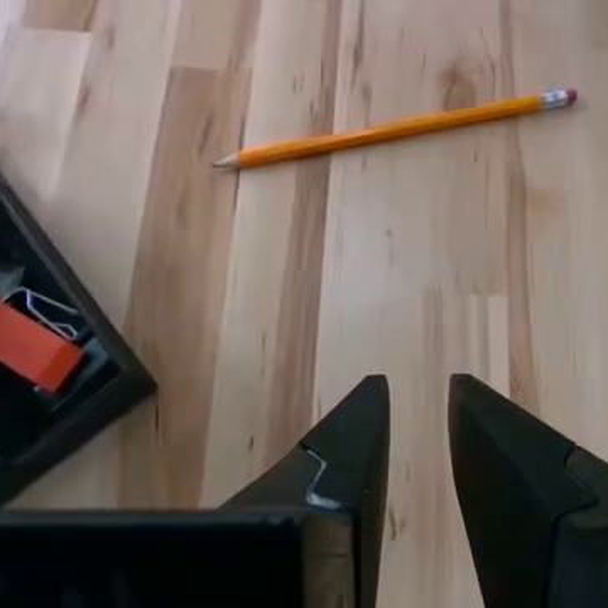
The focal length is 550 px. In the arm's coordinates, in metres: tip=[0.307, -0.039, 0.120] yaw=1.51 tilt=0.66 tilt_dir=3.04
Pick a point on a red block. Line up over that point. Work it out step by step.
Red block: at (17, 343)
Spot straight below the gripper: (390, 449)
Error right in the picture ≈ -0.157 m
Error up in the picture ≈ 0.039 m
Picture right, in the arm's axes = (cos(yaw), sin(yaw)) = (cos(1.51), sin(1.51)) = (0.061, 0.998)
Picture up, in the arm's axes = (-sin(yaw), cos(yaw)) = (-0.998, 0.061)
Move = error right × picture right + error up × picture up = -0.157 × (0.061, 0.998) + 0.039 × (-0.998, 0.061) = (-0.048, -0.154) m
Target = tip + move = (0.307, -0.039) + (-0.048, -0.154) = (0.259, -0.193) m
Length of the move = √((-0.048)² + (-0.154)²) = 0.161 m
Lined up to begin with (within 0.02 m)? 0.161 ≥ 0.02, so no
